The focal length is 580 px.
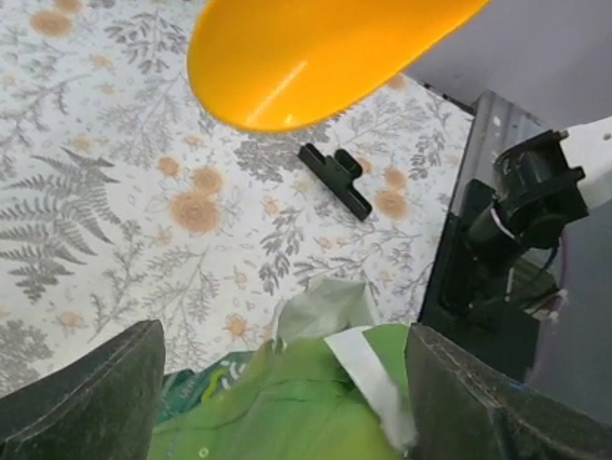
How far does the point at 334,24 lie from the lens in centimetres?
18.9

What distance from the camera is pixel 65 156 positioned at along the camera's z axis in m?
0.519

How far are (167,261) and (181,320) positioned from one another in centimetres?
5.7

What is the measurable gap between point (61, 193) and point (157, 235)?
0.090m

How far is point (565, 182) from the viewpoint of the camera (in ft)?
1.697

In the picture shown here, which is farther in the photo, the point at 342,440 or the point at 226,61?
the point at 226,61

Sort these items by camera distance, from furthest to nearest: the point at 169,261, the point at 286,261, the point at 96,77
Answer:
the point at 96,77
the point at 286,261
the point at 169,261

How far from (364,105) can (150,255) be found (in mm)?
352

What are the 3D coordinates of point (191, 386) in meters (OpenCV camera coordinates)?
(-0.066, 0.090, 0.326)

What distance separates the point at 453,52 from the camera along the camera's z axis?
81.1 cm

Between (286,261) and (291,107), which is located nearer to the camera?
(291,107)

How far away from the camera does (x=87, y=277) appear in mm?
461

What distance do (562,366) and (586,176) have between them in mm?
205

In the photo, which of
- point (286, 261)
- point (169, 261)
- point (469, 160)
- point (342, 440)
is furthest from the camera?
point (469, 160)

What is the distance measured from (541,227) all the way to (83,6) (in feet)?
1.735

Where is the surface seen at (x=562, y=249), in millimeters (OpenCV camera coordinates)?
(308, 24, 702)

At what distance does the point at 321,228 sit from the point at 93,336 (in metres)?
0.246

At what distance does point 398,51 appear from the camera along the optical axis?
19.4 cm

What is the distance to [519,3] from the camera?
74.4cm

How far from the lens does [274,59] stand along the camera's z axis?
0.182 metres

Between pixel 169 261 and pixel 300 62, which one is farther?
pixel 169 261

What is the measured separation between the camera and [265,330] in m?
0.493

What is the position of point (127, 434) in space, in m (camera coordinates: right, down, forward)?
(-0.037, 0.042, 0.115)
